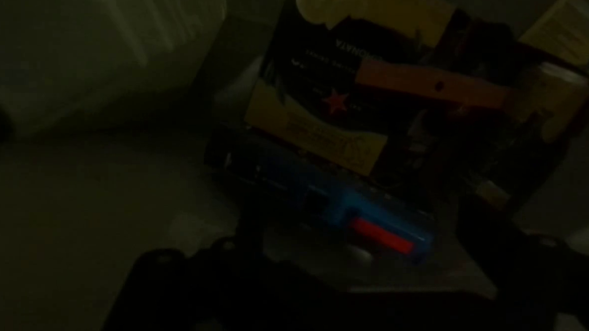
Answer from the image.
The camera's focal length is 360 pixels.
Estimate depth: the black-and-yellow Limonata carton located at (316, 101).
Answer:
0.300 m.
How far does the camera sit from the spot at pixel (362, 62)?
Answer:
0.283 m.
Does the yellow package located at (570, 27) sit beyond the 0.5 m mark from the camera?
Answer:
No.
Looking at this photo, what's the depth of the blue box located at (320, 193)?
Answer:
0.281 m.
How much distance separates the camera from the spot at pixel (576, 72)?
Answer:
0.283 m.
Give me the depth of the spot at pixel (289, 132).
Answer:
0.311 m.
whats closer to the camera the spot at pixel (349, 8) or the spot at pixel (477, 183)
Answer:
The spot at pixel (349, 8).
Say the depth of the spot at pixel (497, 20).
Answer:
0.325 m.
